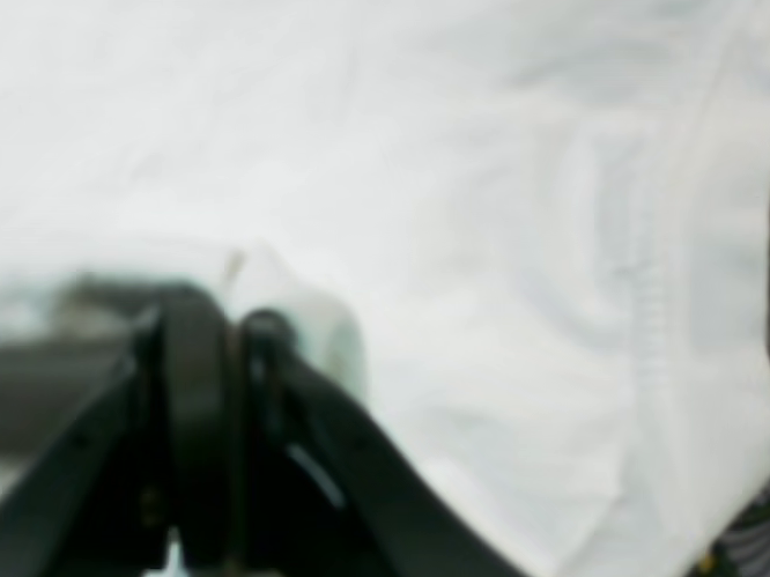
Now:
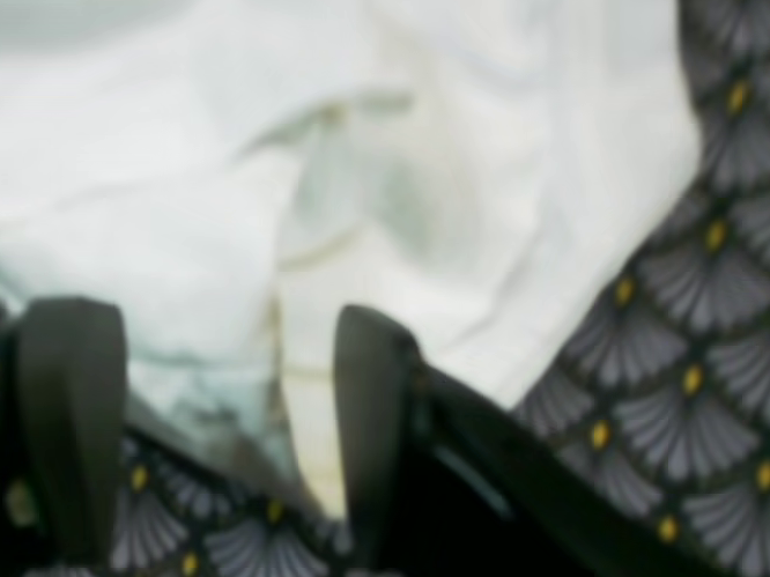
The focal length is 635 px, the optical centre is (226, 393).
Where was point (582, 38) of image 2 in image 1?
[667, 314]
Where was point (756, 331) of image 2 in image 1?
out of view
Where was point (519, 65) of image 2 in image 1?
[604, 329]
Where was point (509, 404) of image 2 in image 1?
out of view
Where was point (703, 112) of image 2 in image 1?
out of view
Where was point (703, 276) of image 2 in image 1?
out of view
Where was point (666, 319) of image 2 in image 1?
out of view
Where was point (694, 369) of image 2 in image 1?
out of view
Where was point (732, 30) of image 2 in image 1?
out of view
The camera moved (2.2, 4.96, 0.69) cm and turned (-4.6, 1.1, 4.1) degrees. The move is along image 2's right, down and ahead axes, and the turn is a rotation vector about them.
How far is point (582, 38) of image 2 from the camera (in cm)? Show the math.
Same point in image 1: (667, 314)
Lens distortion: small
With the camera's turn undone = (667, 314) rotated by (4.6, -1.1, -4.1) degrees = (647, 232)
Disparity in y = 232 - 38 = 194 px
Pixels from centre = 232 - 393 = -161 px
Depth = (focal length * move down - pixels from centre * move ahead) / disparity = (635 * 4.96 - (-161) * 0.69) / 194 = (3149.6 - (-111.09)) / 194 = 3260.69 / 194 = 16.8 cm
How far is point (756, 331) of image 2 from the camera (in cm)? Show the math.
Same point in image 1: out of view, so can't triangulate
Depth ~ 16.3 cm
